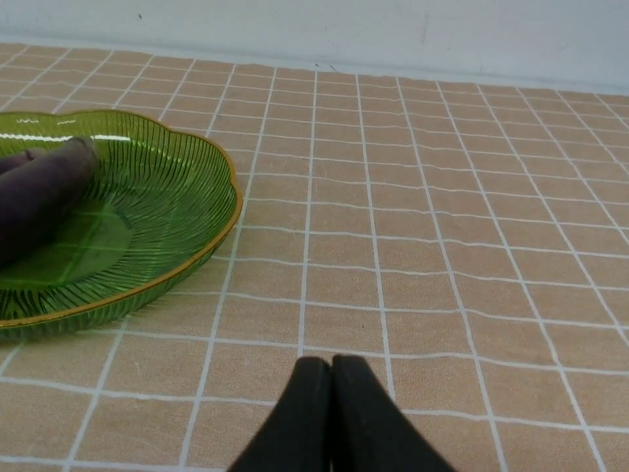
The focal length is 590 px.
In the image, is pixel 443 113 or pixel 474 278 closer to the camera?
pixel 474 278

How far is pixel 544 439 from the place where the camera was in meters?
0.275

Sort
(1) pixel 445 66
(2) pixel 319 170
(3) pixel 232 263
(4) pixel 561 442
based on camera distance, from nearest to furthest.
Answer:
(4) pixel 561 442
(3) pixel 232 263
(2) pixel 319 170
(1) pixel 445 66

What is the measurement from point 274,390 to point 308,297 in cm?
7.1

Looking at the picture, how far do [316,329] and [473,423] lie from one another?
3.56 inches

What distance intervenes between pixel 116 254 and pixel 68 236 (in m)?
0.036

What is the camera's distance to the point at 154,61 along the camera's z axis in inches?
25.42

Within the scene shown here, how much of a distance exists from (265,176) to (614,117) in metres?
0.364

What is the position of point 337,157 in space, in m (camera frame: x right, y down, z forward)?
(0.019, -0.065, 0.490)

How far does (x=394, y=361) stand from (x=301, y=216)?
0.139 meters

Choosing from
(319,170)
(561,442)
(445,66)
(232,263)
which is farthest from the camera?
(445,66)

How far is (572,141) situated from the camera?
539 mm

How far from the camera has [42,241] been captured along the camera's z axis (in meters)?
0.356

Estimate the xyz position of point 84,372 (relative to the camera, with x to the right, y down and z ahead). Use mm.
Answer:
(-107, 64, 277)

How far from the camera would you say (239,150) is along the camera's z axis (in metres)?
0.487

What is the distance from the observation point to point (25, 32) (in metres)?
0.695

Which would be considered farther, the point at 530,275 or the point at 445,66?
the point at 445,66

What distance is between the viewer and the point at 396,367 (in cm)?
30.1

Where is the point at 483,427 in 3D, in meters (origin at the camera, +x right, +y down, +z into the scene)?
(0.079, 0.089, 0.277)

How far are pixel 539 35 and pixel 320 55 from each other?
24.4 centimetres

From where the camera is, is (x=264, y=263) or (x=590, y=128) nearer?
(x=264, y=263)

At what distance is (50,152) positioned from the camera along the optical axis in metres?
0.377

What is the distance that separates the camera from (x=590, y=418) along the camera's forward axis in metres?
0.287
